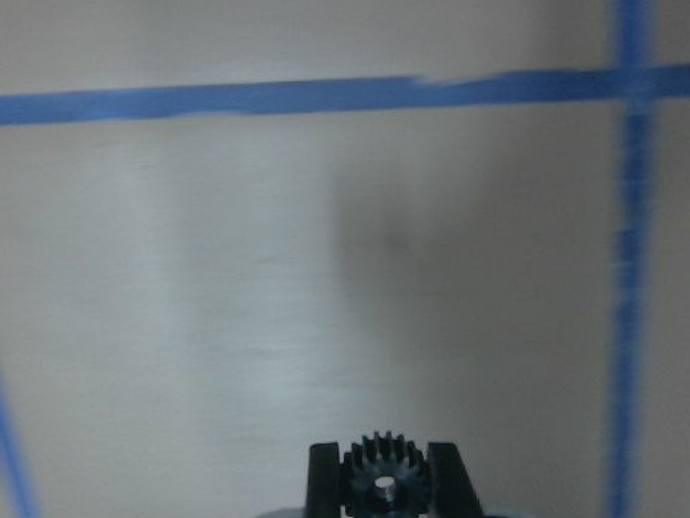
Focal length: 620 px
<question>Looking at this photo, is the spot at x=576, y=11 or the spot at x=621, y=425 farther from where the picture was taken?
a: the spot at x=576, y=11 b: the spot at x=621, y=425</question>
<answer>b</answer>
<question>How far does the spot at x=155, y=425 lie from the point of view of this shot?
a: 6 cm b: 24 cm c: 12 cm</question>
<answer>b</answer>
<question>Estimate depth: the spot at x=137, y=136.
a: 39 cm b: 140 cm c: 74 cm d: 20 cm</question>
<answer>d</answer>
